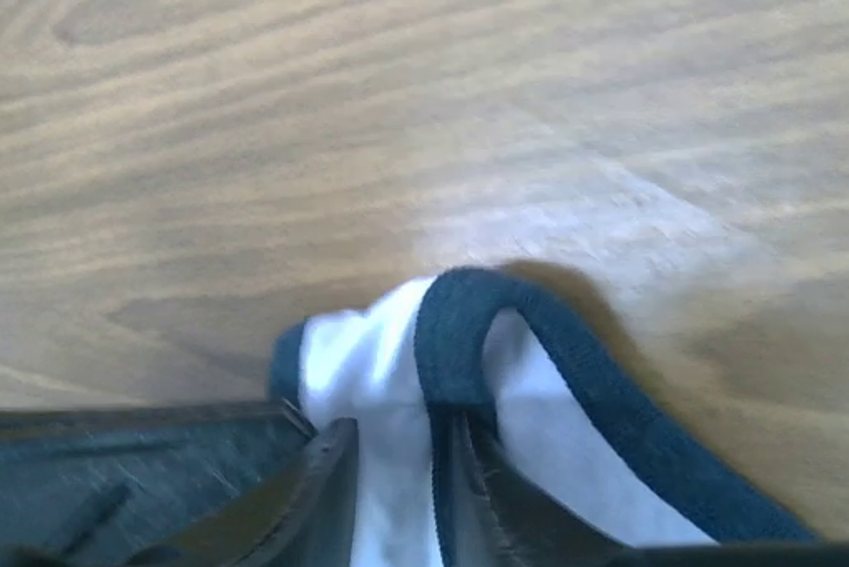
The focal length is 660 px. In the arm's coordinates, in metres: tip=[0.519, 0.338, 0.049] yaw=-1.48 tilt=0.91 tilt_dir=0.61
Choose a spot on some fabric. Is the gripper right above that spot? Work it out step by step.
Fabric: pixel (474, 338)
Spot straight below the gripper: (404, 432)
Error right in the picture ≈ 0.018 m
Error up in the picture ≈ 0.021 m
Picture right, in the arm's axes = (cos(yaw), sin(yaw)) = (cos(-1.48), sin(-1.48)) = (0.091, -0.996)
Picture up, in the arm's axes = (-sin(yaw), cos(yaw)) = (0.996, 0.091)
Move = error right × picture right + error up × picture up = 0.018 × (0.091, -0.996) + 0.021 × (0.996, 0.091) = (0.023, -0.016) m
Goal = tip + move = (0.519, 0.338) + (0.023, -0.016) = (0.542, 0.322) m
Length of the move = √(0.023² + (-0.016)²) = 0.028 m
Lined up (within 0.02 m)? 0.028 ≥ 0.02, so no
